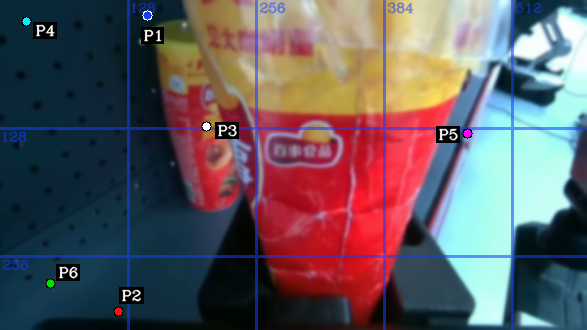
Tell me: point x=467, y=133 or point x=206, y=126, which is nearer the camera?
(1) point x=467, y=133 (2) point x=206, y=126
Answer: 2
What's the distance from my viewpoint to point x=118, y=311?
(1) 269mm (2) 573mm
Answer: 1
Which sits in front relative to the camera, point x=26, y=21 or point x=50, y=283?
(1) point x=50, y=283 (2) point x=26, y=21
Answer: 2
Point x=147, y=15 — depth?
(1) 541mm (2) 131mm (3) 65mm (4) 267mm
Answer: 4
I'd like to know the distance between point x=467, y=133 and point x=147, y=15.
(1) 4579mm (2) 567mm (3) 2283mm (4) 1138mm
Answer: 2
